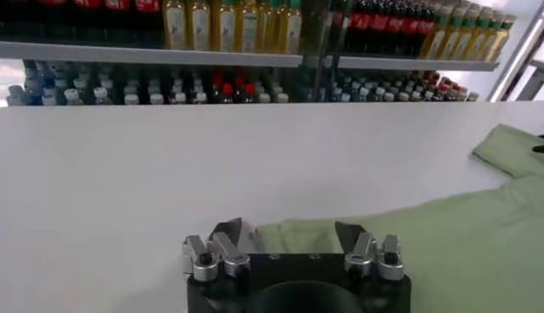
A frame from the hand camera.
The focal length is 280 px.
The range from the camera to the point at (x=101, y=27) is 74.4 cm.
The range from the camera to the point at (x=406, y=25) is 102.1 cm.
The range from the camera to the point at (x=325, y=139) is 37.0 cm.
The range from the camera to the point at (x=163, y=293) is 18.2 cm.
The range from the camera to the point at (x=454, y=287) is 21.4 cm.
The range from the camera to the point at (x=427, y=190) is 31.2 cm.
